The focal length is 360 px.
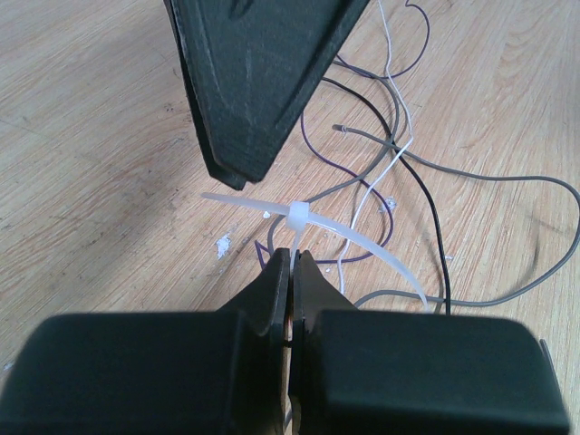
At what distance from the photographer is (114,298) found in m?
0.196

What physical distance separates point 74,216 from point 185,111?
11.4cm

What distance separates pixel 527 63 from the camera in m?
0.363

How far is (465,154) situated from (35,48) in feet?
1.219

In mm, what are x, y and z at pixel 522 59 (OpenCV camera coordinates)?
(242, -166, 366)

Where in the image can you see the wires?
[400,149]

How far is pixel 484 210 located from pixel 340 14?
221mm

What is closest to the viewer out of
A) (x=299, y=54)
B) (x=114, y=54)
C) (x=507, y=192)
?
(x=299, y=54)

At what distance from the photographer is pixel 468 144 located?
0.290m

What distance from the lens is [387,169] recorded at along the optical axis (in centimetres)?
26.3

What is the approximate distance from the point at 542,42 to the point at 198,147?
396 millimetres

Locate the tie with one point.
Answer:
(298, 217)

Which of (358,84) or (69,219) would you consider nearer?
(69,219)

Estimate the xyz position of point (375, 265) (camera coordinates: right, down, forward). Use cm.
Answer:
(5.4, 3.0, 22.3)

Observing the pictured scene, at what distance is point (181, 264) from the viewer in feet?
0.692

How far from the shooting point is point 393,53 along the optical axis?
1.141 ft

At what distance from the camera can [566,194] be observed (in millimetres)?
272

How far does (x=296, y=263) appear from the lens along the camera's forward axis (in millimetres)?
123

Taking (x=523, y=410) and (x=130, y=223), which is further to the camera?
(x=130, y=223)
